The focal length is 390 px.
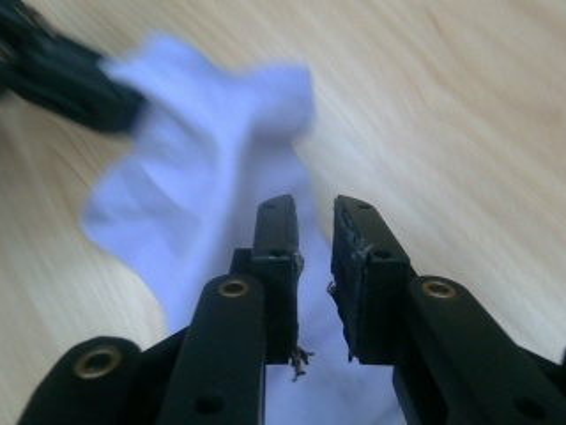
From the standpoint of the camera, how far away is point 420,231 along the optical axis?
0.611 ft

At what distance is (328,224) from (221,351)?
14.0 centimetres

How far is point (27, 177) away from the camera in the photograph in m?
0.207

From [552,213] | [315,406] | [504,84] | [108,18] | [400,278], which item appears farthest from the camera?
[108,18]

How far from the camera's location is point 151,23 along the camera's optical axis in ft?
0.762

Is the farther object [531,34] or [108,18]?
[108,18]

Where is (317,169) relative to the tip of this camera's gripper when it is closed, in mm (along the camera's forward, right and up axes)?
(86, 11, 29)

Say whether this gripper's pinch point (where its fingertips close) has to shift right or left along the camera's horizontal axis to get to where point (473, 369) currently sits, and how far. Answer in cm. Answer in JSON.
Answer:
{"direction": "right", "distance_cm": 2.0}

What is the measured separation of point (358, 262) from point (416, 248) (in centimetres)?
11.4

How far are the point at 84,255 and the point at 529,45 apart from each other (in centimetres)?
26.3

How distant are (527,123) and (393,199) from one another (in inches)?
3.22

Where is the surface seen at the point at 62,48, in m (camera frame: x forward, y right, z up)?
(0.132, -0.077, 0.057)

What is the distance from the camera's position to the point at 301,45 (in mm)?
221

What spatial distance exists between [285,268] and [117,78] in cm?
10.6

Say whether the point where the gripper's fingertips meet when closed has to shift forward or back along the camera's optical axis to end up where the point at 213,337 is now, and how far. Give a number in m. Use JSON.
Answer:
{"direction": "back", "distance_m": 0.057}

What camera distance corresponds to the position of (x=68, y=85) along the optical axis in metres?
0.133

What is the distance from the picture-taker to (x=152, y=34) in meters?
0.230

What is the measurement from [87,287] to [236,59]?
0.147 m

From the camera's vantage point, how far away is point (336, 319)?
0.174m

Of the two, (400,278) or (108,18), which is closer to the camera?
(400,278)

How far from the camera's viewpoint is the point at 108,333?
181 mm

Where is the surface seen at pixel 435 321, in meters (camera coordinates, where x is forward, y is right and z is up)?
(0.064, 0.025, -0.018)

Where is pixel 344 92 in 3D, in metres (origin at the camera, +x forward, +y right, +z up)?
(0.210, 0.033, 0.065)

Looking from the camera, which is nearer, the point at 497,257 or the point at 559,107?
the point at 497,257

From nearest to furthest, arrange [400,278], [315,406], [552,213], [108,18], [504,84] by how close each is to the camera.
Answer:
[400,278] → [315,406] → [552,213] → [504,84] → [108,18]

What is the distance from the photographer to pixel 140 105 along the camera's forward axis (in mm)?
142

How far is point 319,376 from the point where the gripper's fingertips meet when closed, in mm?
86
